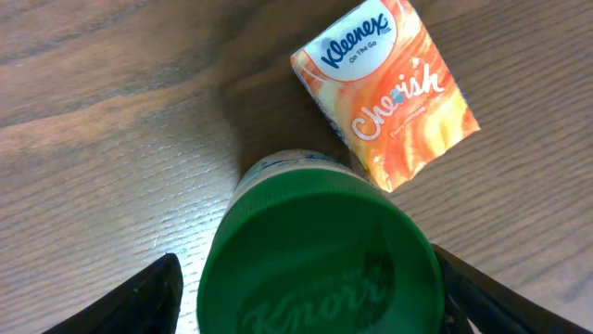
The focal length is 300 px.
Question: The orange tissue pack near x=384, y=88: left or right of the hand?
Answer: Right, no doubt.

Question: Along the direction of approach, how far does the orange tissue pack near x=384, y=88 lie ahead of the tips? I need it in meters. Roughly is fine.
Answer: Still 0.06 m.

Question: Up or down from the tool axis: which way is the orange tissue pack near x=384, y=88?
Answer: Move up.

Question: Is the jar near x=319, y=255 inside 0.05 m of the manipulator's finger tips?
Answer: yep

